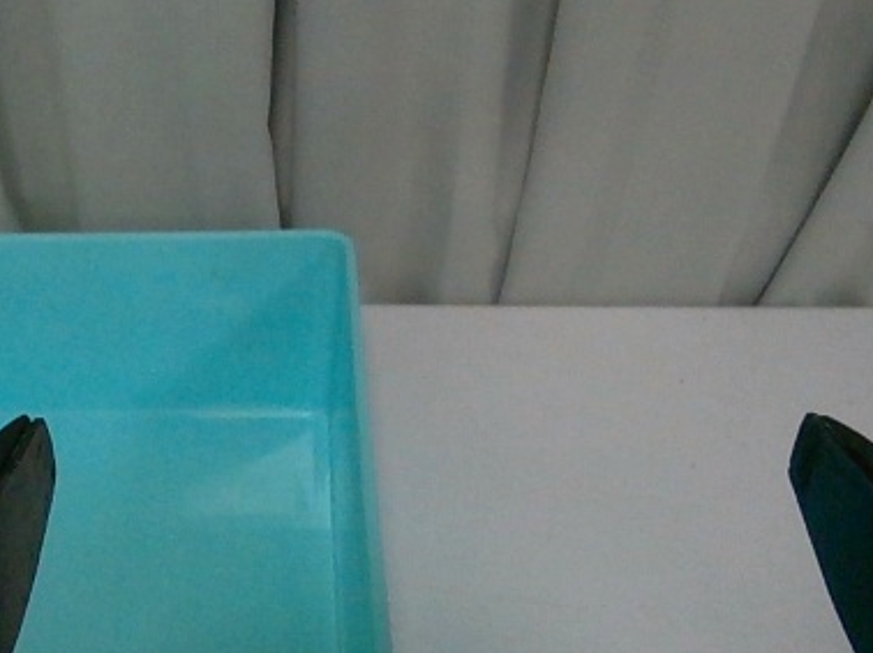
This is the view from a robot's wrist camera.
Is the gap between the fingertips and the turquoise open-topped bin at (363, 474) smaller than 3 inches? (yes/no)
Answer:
No.
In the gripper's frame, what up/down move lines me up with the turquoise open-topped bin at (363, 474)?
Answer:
Down 5.3 inches.
